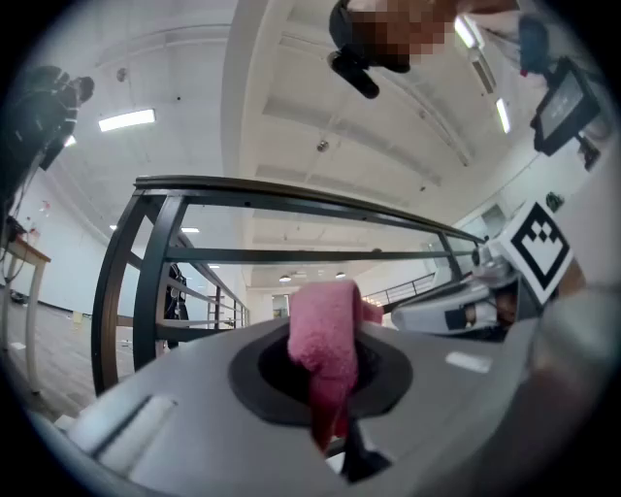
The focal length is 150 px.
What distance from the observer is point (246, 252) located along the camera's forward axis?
13.19 inches

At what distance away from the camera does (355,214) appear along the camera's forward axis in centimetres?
50.6

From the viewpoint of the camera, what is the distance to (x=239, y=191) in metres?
0.38

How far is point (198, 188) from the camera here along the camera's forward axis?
33.6 cm

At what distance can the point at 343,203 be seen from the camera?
19.08 inches

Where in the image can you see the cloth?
[327, 352]

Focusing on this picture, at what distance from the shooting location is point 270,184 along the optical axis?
411 millimetres

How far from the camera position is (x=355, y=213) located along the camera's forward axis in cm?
50.3
